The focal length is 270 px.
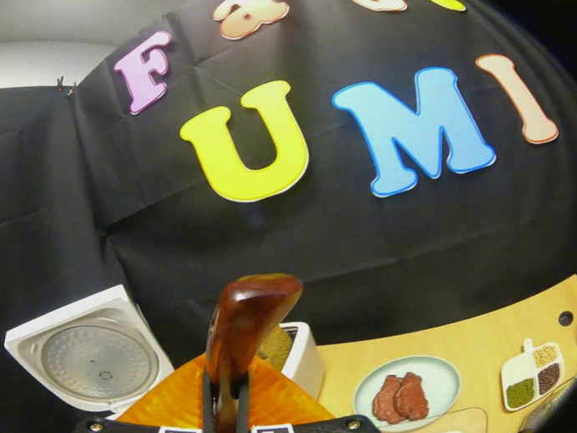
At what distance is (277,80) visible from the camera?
2.253 ft

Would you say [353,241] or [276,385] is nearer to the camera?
[276,385]

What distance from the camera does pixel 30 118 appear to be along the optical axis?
697 millimetres

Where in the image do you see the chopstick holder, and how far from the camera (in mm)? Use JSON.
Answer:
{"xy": [302, 358], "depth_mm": 416}

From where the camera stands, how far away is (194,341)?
0.887 meters

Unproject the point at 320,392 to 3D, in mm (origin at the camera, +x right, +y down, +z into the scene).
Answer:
(101, 429, 469)

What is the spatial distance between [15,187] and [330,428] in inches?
45.70

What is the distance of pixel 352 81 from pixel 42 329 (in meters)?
0.916

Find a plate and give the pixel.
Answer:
(433, 375)

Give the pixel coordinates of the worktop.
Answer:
[487, 345]

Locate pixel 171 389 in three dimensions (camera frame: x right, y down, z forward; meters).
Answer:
(-0.043, 0.079, 0.078)

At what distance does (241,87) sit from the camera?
2.345ft

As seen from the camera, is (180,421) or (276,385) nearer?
(180,421)

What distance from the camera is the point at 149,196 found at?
84.7 cm

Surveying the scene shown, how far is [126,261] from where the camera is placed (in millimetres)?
908

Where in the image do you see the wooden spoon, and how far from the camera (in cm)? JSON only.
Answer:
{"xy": [246, 325], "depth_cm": 8.0}

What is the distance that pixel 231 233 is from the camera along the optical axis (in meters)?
0.797

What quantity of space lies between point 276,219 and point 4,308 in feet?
3.149

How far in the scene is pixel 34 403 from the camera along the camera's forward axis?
0.341 m

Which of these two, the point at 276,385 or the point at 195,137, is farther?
the point at 195,137

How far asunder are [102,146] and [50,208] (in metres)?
0.374
